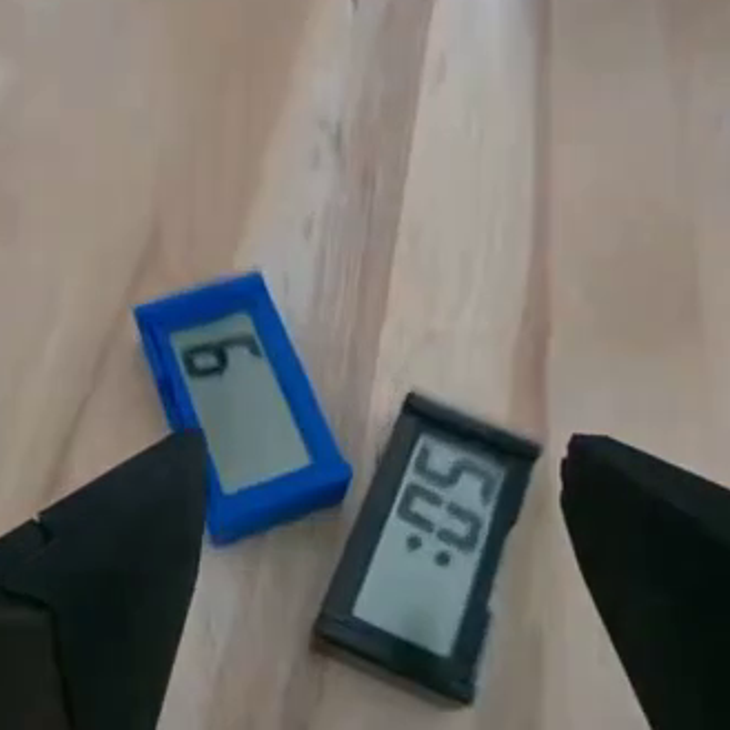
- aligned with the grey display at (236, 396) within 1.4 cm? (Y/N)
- N
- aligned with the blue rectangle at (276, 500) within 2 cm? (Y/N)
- N
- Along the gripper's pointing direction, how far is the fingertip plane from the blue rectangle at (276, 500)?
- About 3.8 cm
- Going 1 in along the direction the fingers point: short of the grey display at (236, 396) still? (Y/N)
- Y
